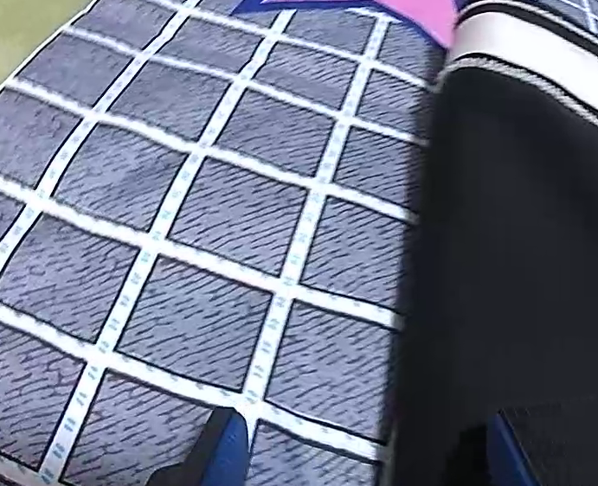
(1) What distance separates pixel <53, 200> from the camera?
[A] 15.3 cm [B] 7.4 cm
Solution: [A] 15.3 cm
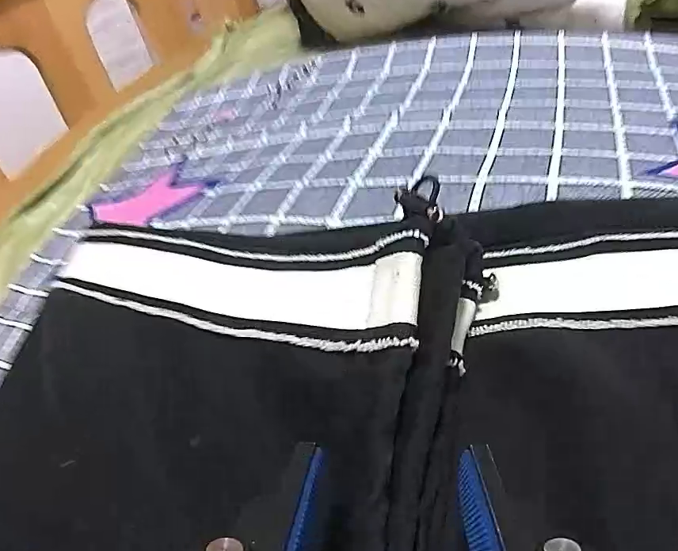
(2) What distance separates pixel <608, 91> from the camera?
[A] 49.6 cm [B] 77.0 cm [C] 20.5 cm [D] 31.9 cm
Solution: [D] 31.9 cm
